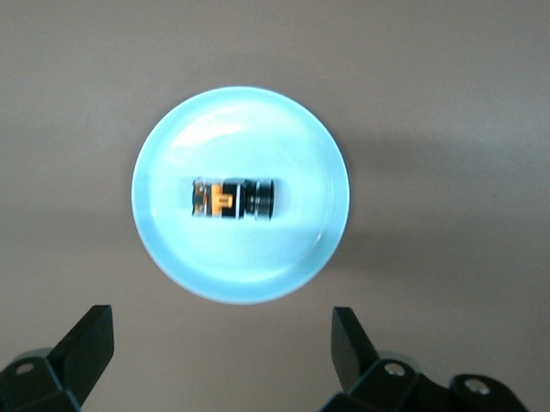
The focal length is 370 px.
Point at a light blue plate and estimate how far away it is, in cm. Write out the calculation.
Location: (233, 132)
Edges: (131, 194), (348, 194)
Apparent span = 348 - 131 = 217 px
True span ≈ 18.6 cm
Distance from the camera = focal length · true span / apparent span = 370 · 18.6 / 217 = 31.7 cm
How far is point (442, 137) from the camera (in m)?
0.315
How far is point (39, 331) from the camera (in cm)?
36.5
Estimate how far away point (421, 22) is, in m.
0.305
